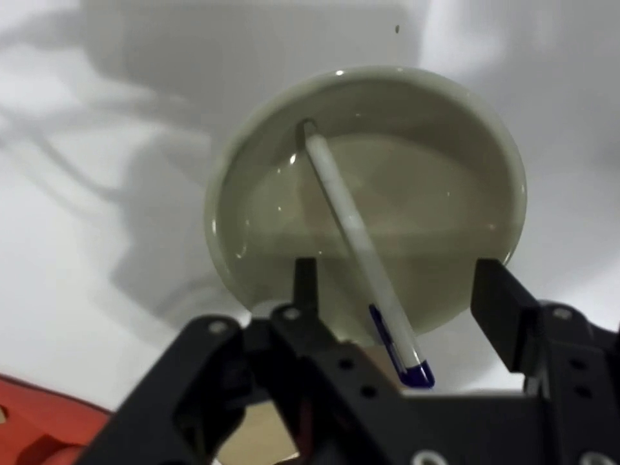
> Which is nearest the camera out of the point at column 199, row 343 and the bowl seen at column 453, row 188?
the point at column 199, row 343
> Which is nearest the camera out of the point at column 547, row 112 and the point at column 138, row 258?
the point at column 547, row 112
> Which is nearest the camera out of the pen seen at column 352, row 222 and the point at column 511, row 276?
the point at column 511, row 276
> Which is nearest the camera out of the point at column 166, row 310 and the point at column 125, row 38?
the point at column 125, row 38
